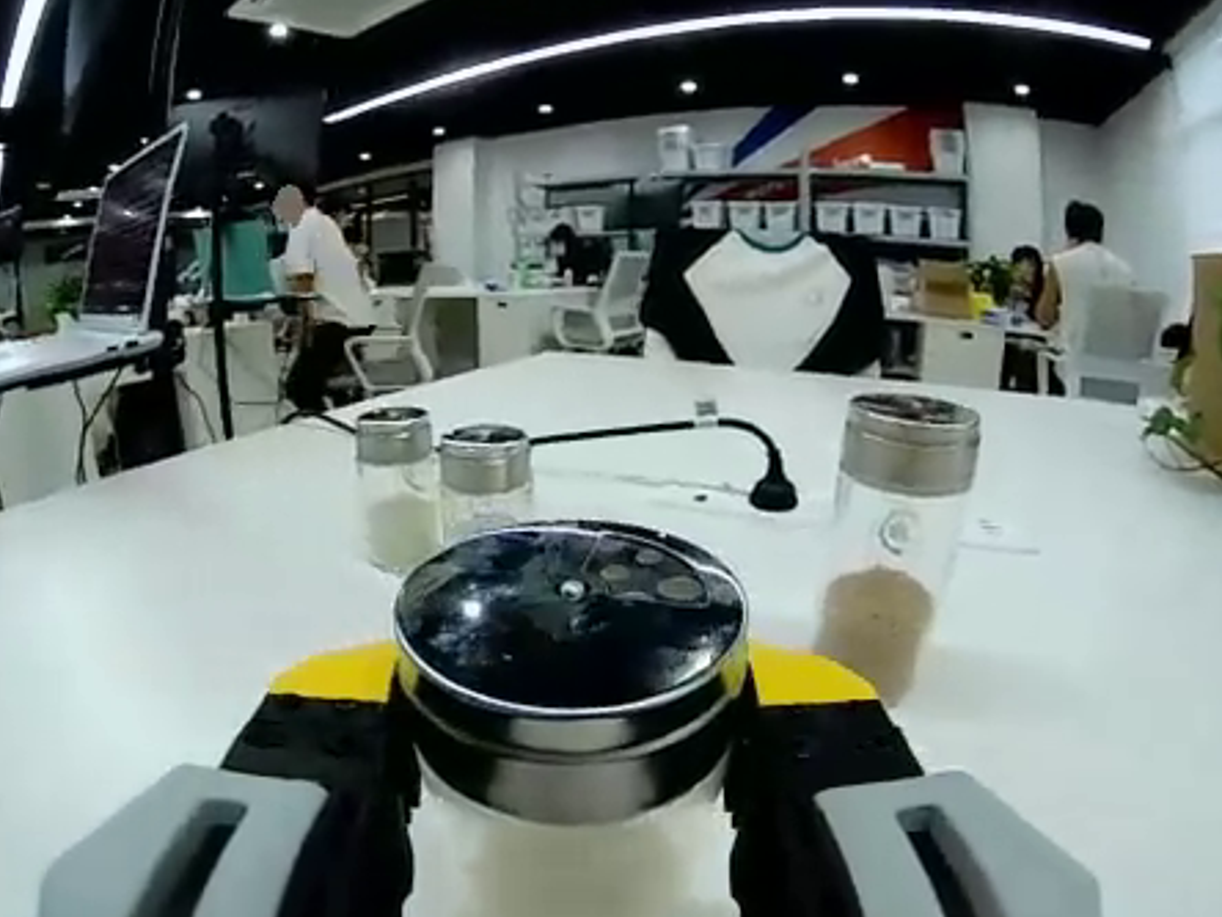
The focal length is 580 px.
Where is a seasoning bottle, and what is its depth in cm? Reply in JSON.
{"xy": [483, 461], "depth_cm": 26.2}
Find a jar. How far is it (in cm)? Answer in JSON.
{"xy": [912, 447], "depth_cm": 17.2}
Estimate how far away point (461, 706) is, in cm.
6.7
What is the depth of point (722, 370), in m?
0.957
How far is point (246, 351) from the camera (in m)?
1.915
